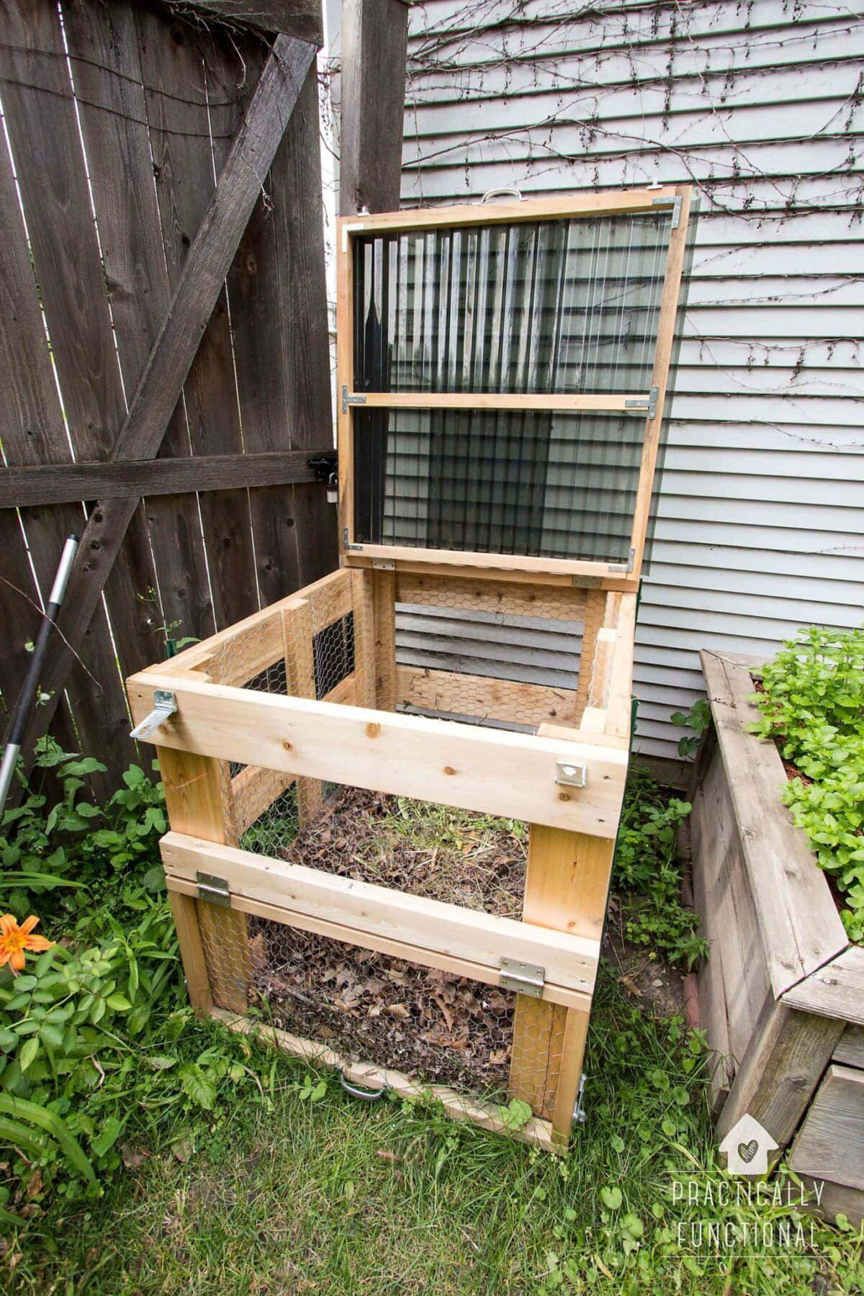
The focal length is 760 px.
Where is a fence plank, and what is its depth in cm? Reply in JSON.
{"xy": [184, 332], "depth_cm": 181.8}
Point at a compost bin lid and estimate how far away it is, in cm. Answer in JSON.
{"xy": [505, 381], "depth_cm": 176.1}
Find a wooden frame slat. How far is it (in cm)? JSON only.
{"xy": [389, 752], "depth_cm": 120.9}
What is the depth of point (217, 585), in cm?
207.1
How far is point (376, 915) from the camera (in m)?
1.31
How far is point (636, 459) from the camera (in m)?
1.71
